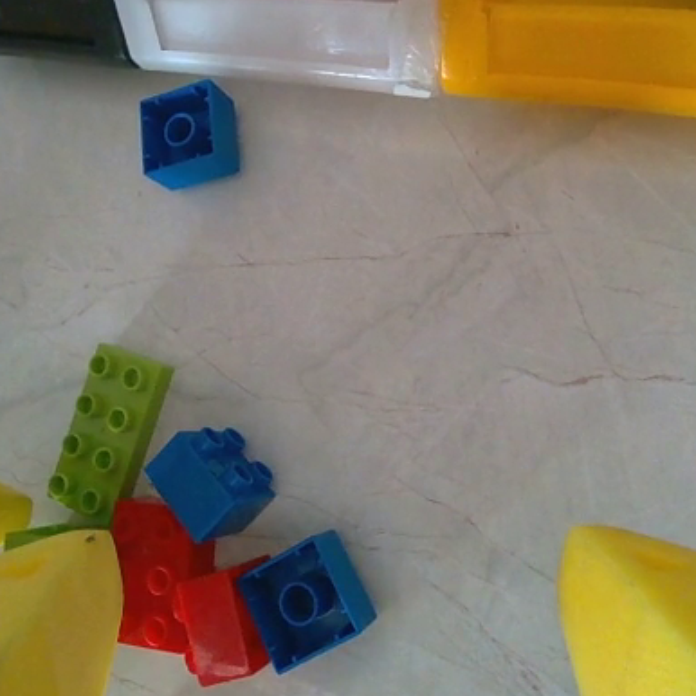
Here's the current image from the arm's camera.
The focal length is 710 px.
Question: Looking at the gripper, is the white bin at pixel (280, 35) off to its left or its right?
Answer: Left

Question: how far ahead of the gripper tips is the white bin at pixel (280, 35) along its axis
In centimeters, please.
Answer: 18.5 centimeters

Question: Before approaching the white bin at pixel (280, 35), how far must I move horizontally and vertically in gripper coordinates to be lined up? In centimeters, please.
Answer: Left by 1.8 centimeters / up by 4.7 centimeters

